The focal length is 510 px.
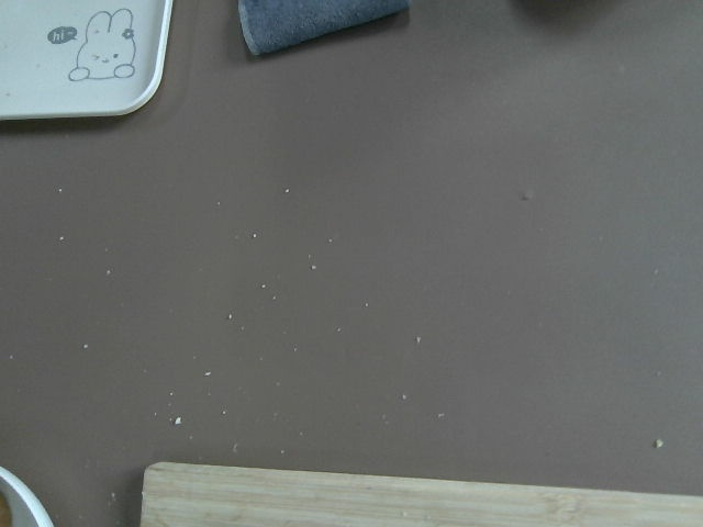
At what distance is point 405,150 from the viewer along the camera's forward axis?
330mm

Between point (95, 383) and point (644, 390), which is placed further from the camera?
point (95, 383)

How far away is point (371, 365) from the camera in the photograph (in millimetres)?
307

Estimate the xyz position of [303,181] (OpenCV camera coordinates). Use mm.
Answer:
(-33, -54, 341)

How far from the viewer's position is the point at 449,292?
0.307 metres

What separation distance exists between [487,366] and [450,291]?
4.8 cm

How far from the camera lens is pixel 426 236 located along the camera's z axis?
0.316 m

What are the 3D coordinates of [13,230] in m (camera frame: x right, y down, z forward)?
(-0.256, -0.024, 0.382)

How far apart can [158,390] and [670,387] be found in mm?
304

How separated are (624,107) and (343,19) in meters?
0.192

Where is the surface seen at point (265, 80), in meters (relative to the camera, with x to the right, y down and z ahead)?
(-0.063, -0.130, 0.363)

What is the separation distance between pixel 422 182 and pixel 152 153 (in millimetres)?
198

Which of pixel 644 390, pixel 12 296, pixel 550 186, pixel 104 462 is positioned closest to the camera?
pixel 644 390

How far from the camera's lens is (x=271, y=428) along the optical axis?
31.2cm

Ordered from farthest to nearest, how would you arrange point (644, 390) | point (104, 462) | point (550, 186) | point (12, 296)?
1. point (12, 296)
2. point (104, 462)
3. point (550, 186)
4. point (644, 390)

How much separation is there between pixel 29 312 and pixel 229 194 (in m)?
0.170

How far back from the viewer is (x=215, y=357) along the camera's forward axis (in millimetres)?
329

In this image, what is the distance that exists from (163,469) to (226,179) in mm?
190

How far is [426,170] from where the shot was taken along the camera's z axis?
0.325 m

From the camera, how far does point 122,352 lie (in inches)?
13.51

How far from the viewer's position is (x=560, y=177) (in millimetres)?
307

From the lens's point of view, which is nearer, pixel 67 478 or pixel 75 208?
pixel 67 478

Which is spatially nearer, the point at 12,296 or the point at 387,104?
the point at 387,104
